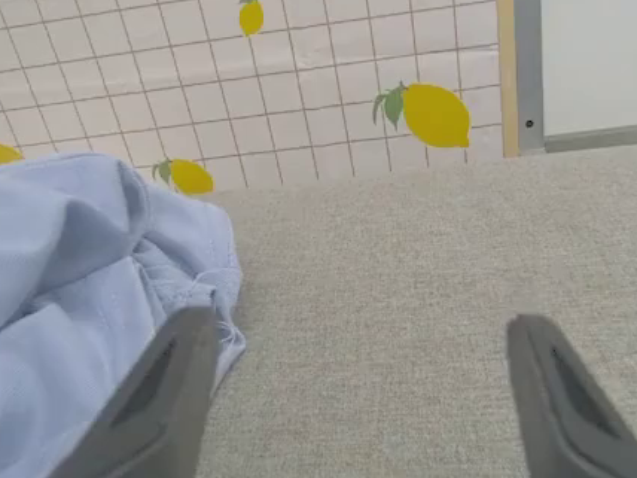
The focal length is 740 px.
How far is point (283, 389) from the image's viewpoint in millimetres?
251

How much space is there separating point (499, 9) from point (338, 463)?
0.653 m

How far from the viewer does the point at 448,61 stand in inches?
31.55

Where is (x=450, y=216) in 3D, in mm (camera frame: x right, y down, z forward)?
(62, -10, 344)

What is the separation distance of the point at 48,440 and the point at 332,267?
0.149 meters

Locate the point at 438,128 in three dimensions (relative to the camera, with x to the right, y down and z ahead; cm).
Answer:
(13.8, -12.5, 84.2)

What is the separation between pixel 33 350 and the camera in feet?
0.693

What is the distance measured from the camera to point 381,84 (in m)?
0.823

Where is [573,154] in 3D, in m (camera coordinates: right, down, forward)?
(0.139, -0.046, 0.398)

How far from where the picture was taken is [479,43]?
0.787 meters

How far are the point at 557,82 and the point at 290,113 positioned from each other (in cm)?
37.5

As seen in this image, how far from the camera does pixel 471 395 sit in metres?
0.241

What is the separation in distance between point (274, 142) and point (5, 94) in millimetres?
325

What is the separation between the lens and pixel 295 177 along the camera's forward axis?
2.931 feet

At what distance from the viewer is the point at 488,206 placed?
35.1 cm

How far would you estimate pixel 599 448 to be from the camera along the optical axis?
0.268 ft
